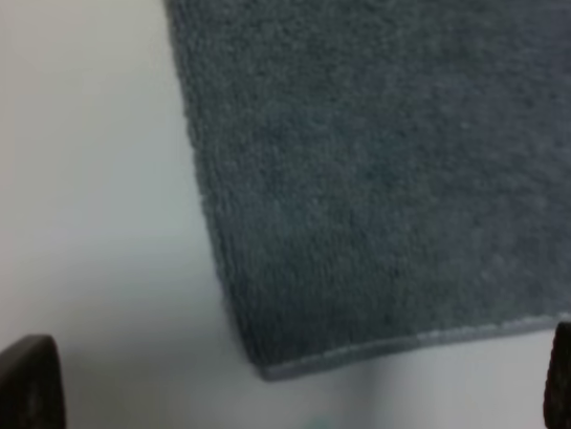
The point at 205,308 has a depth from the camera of 18 cm.
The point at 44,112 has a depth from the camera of 16 cm.
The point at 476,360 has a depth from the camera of 20 cm.
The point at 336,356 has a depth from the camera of 19 cm.
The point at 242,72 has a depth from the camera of 15 cm.
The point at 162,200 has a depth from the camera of 17 cm.
